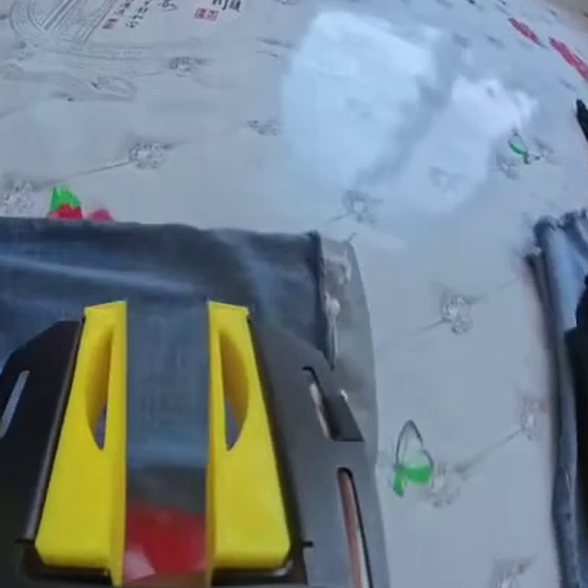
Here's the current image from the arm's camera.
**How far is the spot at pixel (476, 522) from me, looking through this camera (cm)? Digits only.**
29.4

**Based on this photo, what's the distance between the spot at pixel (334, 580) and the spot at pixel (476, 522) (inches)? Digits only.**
12.2

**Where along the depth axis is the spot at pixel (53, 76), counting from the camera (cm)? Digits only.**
35.3

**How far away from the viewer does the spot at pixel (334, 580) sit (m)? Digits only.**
0.057

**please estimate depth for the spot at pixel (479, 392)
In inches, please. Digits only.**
13.3

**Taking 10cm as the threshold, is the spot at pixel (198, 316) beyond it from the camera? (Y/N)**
Y

